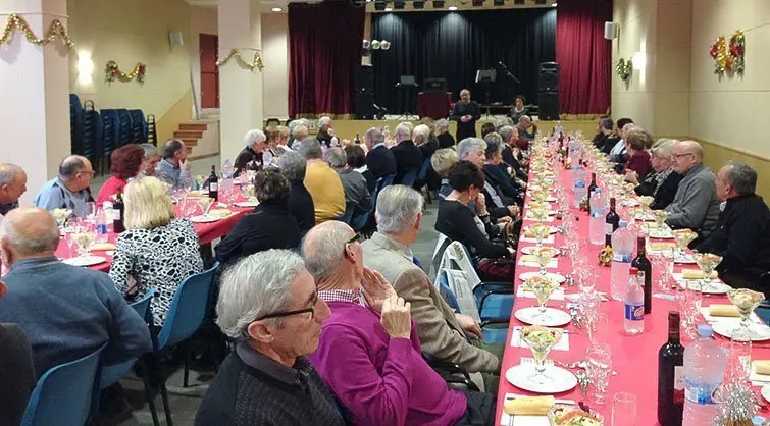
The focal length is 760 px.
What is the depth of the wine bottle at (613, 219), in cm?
440.6
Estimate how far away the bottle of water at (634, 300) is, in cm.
290.4
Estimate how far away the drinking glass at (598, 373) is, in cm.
227.9
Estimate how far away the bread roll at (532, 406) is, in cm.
216.0
